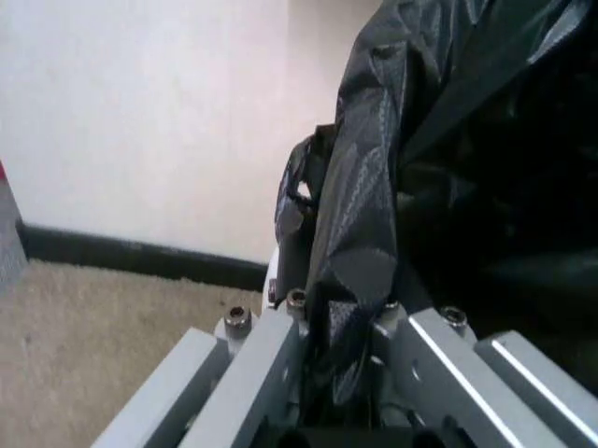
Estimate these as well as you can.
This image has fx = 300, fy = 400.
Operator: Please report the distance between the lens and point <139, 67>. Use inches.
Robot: Approximately 15.3 inches.
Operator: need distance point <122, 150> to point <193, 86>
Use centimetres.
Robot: Around 13.9 centimetres.
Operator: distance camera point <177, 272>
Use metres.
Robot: Its depth is about 0.537 metres.
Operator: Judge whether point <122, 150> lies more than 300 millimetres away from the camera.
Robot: yep
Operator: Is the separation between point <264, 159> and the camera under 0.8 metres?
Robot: yep
